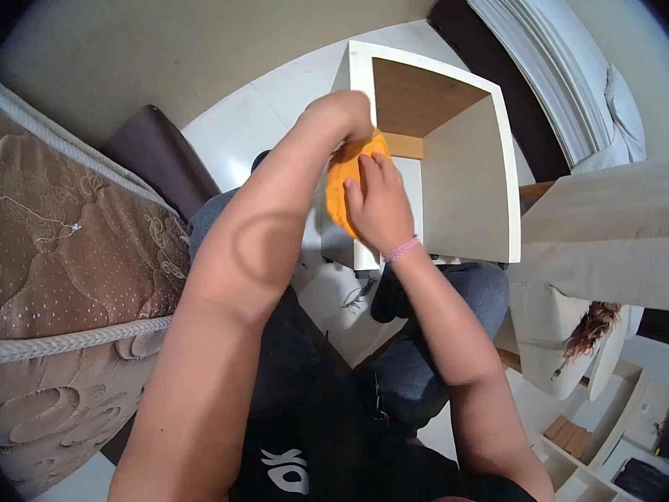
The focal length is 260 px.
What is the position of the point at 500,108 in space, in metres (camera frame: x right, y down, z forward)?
(0.398, -0.350, 0.458)

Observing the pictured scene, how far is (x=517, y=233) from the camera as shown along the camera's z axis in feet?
1.575

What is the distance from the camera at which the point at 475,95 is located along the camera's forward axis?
49.1 cm

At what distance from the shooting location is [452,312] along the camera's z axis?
31.4 centimetres

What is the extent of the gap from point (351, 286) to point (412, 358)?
425 millimetres

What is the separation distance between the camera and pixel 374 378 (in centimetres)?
43.0

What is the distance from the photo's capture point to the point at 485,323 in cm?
37.0

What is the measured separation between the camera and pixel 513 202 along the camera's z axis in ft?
1.533

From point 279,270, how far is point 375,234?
0.509 ft

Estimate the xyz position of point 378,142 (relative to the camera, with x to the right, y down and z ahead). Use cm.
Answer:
(7.4, -18.6, 40.9)

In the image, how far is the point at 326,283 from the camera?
0.823 metres

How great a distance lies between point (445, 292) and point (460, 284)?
0.096 meters

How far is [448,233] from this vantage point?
719 mm

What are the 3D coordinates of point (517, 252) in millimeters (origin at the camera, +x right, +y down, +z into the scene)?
(415, 0, 480)

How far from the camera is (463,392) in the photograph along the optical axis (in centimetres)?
27.4

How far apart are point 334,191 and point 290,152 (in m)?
0.178
